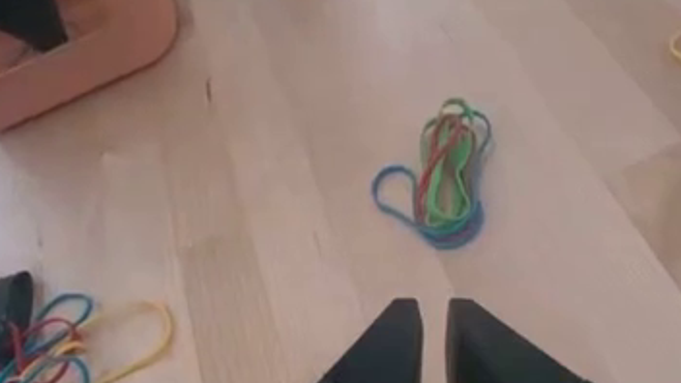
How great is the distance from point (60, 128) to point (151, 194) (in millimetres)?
123

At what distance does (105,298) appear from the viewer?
0.38 m

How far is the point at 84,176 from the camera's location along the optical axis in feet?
1.48

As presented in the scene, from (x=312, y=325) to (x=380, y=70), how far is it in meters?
0.18

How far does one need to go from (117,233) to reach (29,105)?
0.15 m

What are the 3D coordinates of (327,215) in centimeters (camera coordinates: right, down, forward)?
(-0.7, 1.4, 36.5)

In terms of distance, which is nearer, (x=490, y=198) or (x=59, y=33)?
(x=490, y=198)

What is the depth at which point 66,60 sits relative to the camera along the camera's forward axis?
464 mm

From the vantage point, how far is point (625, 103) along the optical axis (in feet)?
1.12

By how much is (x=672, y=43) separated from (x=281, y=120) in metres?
0.24

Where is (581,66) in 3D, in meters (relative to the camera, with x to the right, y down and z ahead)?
(0.141, -0.073, 0.366)

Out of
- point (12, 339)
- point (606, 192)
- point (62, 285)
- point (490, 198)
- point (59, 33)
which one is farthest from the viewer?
point (59, 33)

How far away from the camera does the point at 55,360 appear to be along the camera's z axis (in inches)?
14.54

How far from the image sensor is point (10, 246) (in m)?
0.44

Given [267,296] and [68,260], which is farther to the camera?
[68,260]

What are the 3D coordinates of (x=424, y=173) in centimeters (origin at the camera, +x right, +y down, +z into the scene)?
(4.8, -1.0, 35.8)

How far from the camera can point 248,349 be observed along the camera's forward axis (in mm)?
332

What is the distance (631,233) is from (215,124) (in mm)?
273

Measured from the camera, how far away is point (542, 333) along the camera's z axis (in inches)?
11.29

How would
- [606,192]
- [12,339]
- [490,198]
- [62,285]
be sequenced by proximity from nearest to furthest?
[606,192] → [490,198] → [12,339] → [62,285]

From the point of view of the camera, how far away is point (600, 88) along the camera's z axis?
13.88 inches

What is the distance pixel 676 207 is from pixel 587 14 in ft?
0.48

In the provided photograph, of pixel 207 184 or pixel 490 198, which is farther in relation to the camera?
pixel 207 184
